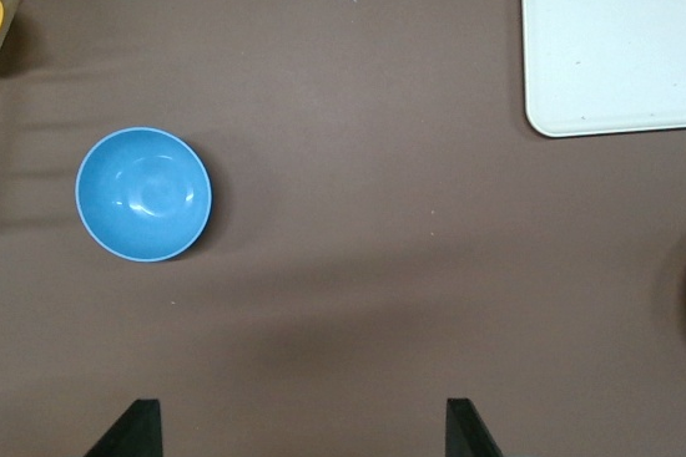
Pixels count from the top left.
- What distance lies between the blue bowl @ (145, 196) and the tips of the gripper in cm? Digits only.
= 41.5
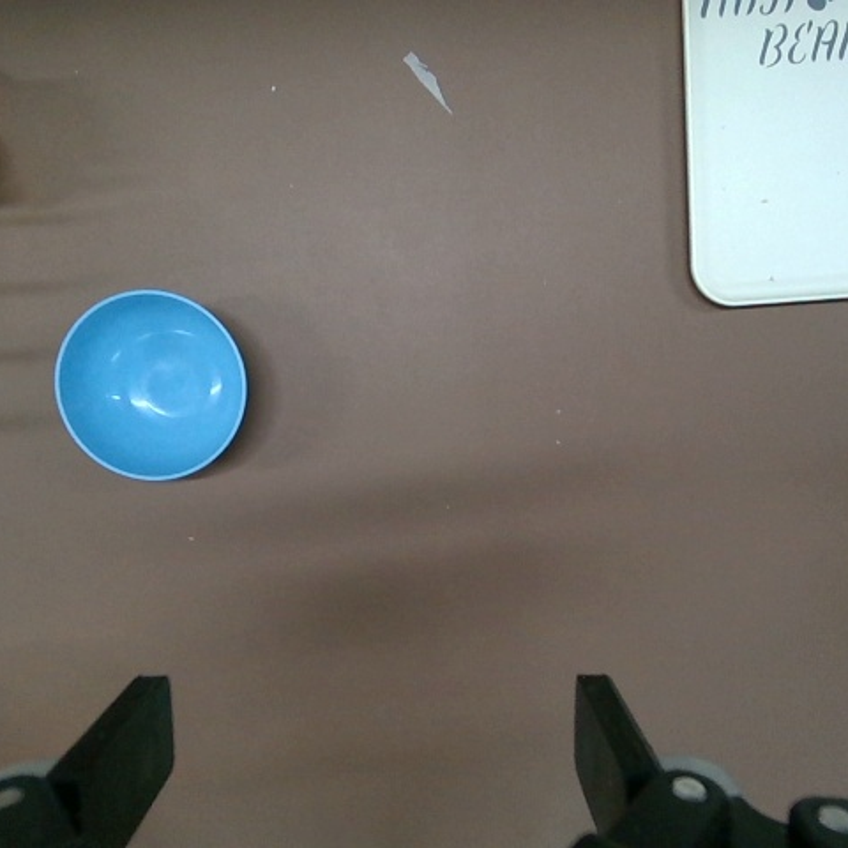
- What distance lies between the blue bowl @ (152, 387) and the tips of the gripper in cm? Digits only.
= 41.6
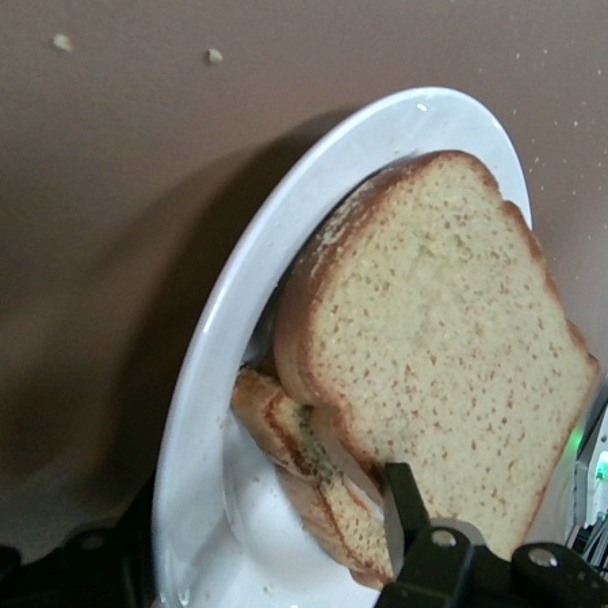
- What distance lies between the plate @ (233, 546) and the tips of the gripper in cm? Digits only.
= 2.2
